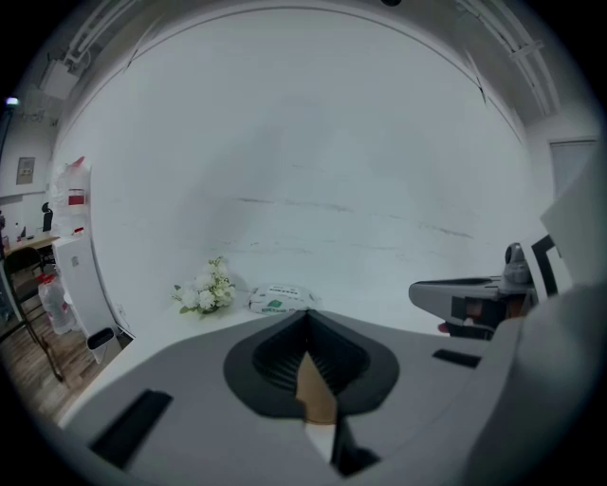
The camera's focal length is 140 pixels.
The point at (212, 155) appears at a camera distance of thirty-eight centimetres.
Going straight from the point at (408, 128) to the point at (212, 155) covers sixty-seven centimetres.
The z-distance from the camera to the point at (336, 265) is forty-five centimetres.
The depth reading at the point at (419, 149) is thirty-six centimetres.
